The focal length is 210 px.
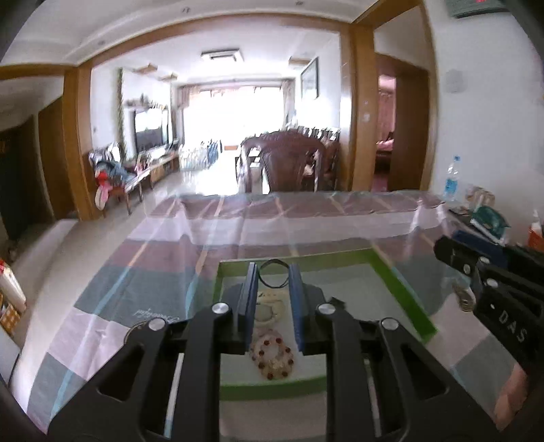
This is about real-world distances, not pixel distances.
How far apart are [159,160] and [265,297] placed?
4523 mm

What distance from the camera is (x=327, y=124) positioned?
3.037m

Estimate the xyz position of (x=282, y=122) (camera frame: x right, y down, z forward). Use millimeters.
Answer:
(275, -2488, 5209)

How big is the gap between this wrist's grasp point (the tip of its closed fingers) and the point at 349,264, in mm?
273

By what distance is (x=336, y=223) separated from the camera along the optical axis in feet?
1.951

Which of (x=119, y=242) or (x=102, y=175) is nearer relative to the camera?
(x=119, y=242)

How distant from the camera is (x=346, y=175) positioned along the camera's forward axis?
93.11 inches

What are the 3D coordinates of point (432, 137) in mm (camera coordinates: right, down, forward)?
(1018, -491, 968)

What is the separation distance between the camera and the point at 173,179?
3.879m

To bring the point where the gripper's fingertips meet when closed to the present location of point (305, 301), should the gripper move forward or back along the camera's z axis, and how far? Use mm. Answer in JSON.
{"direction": "back", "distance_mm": 46}

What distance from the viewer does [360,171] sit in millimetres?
2260

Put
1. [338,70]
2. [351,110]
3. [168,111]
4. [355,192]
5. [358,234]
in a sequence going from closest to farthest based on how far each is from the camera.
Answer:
[358,234] < [355,192] < [351,110] < [338,70] < [168,111]

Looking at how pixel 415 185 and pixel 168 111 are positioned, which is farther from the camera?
pixel 168 111

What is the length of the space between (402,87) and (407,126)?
686 mm

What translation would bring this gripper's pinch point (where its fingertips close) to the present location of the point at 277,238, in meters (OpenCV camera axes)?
(0.014, 0.023, 0.395)

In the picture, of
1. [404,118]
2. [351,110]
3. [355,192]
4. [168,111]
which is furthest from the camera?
[168,111]

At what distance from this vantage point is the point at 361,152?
85.24 inches

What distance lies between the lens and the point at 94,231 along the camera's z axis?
1.997 metres

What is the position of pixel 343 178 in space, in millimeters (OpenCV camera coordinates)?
(881, -461, 2478)

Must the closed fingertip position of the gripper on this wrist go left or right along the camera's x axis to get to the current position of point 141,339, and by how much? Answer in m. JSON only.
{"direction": "left", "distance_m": 0.046}

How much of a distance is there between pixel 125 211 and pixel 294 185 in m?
2.672

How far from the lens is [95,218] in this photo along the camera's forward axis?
229.4 centimetres

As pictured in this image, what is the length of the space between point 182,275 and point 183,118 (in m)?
5.804

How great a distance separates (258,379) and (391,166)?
3.772 meters

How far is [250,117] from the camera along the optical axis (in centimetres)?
511.9

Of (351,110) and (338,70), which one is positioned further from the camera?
(338,70)

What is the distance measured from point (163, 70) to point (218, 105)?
1905mm
